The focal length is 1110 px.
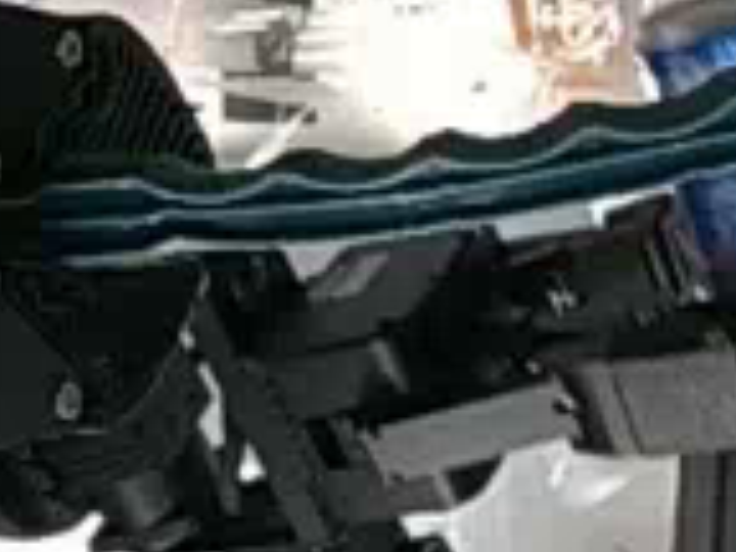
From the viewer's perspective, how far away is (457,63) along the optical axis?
52.6 centimetres

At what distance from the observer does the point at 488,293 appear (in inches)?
11.47

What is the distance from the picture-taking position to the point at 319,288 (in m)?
0.31

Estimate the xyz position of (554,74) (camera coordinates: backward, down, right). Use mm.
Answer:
(-517, -96, 89)

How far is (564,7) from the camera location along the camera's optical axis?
1.666ft

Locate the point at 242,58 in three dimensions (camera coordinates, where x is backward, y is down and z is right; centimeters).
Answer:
(-54.5, -10.5, -5.7)

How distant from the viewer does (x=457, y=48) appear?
20.62 inches

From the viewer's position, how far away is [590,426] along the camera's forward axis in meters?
0.25

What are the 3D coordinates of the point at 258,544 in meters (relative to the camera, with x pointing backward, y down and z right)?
(-0.351, 0.081, -0.031)

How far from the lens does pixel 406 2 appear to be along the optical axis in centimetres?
52.3

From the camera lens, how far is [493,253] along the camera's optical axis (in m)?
0.30

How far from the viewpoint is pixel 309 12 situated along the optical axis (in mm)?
534
